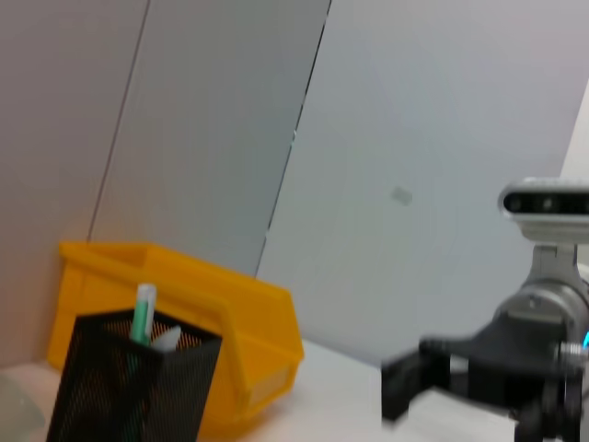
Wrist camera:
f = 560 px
Quick one: depth of pixel (144, 368) (mm)?
=> approximately 335 millimetres
How far into the scene is pixel (389, 213), counting from the camera (mm)?
=> approximately 858 millimetres
i need the depth for pixel (99, 401)
(in mm)
=> approximately 347 millimetres
i need the depth for pixel (420, 264)
(in mm)
=> approximately 843 millimetres
how far apart pixel (372, 389) and pixel (420, 264)
(in mm)
=> approximately 212 millimetres
I'd like the distance from the camera to pixel (525, 219). (in mm)
=> approximately 346 millimetres
Give me the direct distance from pixel (389, 213) to pixel (99, 401). (in mm)
=> approximately 592 millimetres
